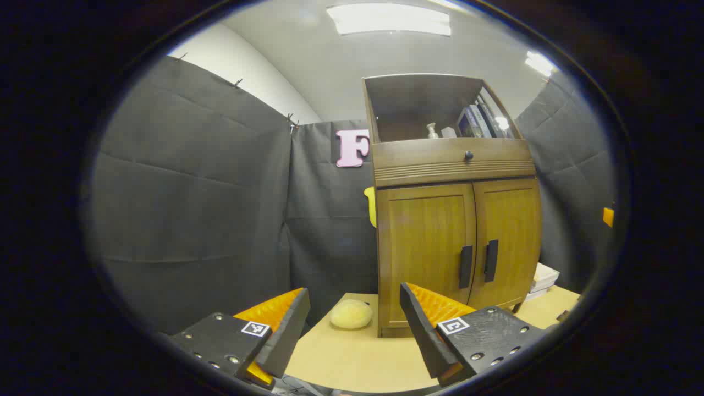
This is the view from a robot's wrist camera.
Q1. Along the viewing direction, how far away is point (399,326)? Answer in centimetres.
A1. 34.7 cm.

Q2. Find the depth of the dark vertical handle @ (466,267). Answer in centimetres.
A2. 32.8 cm.

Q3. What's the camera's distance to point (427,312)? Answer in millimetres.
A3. 81 mm.

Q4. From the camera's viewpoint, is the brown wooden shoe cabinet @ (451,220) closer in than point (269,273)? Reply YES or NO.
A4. YES.

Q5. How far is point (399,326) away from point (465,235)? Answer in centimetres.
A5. 33.0 cm.

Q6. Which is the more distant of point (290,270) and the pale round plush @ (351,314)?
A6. Point (290,270).

